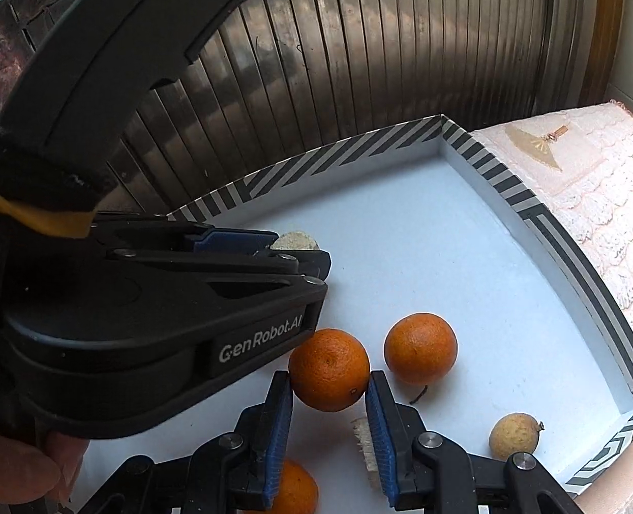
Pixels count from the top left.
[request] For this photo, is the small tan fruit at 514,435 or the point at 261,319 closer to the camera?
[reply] point at 261,319
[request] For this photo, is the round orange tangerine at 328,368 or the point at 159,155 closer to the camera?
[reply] round orange tangerine at 328,368
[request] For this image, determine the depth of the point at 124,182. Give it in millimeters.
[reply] 243
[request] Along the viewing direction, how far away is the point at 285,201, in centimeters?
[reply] 21.1
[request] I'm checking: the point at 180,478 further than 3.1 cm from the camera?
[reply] yes
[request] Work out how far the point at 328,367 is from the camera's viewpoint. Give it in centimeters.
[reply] 10.5
